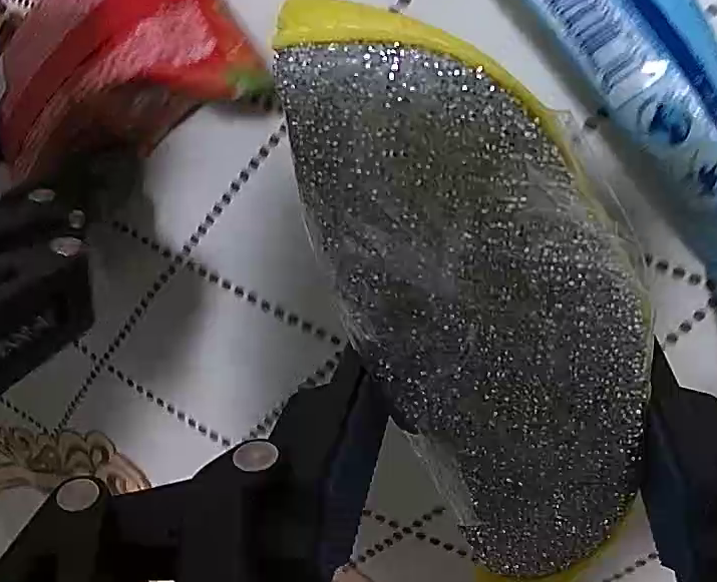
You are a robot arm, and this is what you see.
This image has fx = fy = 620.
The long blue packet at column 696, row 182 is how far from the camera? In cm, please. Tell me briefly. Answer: Roughly 11.2 centimetres.
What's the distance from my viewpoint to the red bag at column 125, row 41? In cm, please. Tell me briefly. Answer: About 14.3 centimetres from the camera.
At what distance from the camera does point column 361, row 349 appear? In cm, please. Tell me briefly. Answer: About 9.7 centimetres from the camera.
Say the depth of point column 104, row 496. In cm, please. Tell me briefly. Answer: 7.7 centimetres or so.
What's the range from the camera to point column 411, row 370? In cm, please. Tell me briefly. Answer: 9.2 centimetres, roughly.
